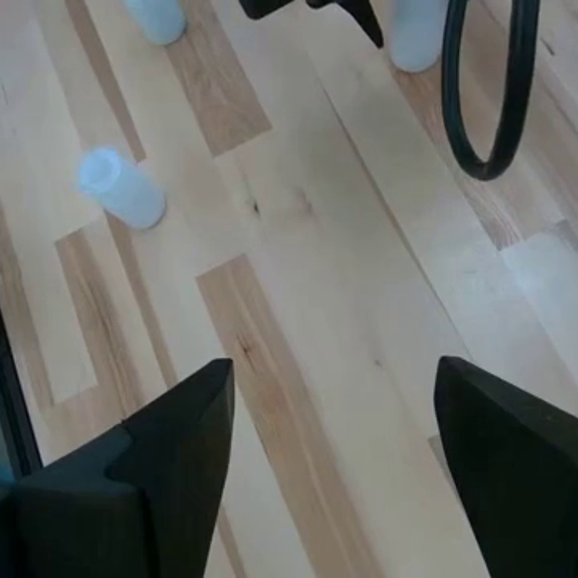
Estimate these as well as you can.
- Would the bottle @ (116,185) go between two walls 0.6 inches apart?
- No
